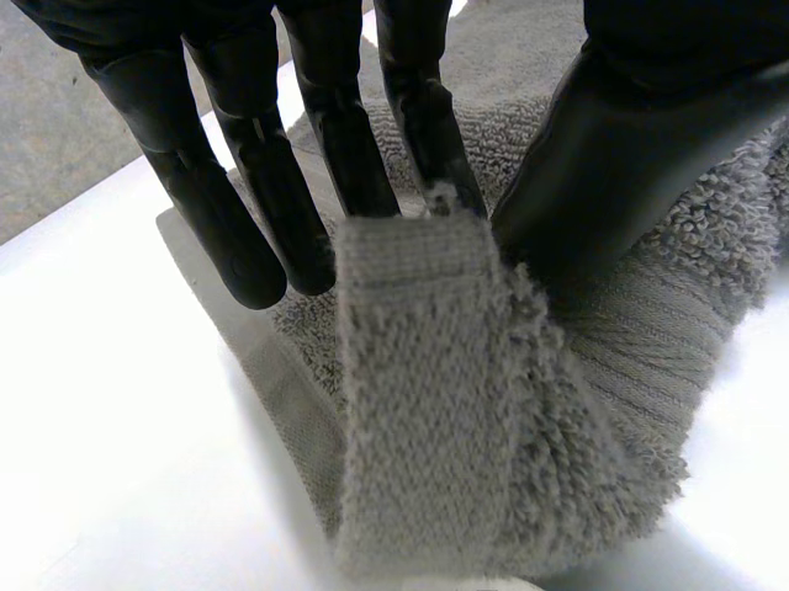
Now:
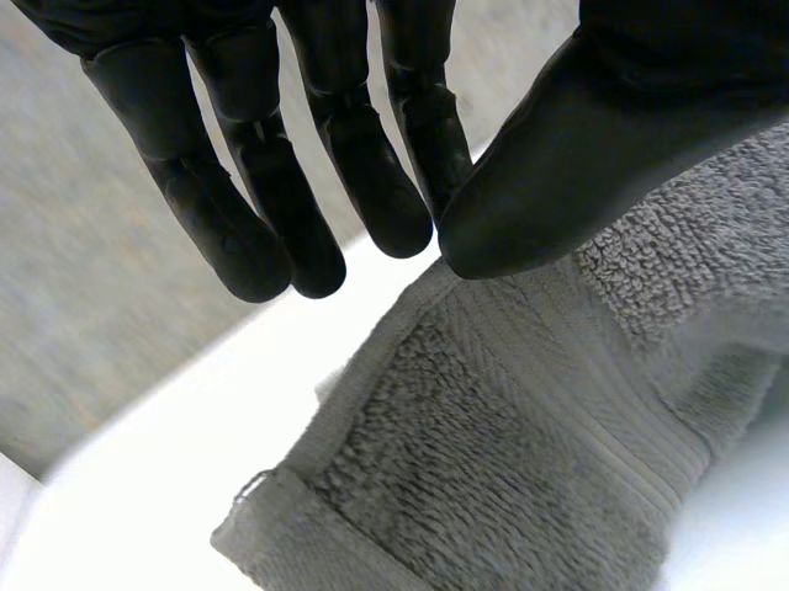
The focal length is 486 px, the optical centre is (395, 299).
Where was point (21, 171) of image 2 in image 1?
out of view
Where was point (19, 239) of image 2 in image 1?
out of view
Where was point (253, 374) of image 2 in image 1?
[105, 225]
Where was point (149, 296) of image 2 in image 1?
out of view
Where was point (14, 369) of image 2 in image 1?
out of view
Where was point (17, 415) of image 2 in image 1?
out of view
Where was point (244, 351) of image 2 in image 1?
[100, 205]
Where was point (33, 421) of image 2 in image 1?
out of view
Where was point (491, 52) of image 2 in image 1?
out of view
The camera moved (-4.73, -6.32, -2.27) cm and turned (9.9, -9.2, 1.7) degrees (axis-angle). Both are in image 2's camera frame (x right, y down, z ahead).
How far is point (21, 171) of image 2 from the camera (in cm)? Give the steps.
Same point in image 1: out of view, so can't triangulate
Depth by eye ≈ 53.8 cm
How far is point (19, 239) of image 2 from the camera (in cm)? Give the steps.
Same point in image 1: out of view, so can't triangulate
Depth by eye ≈ 55.0 cm
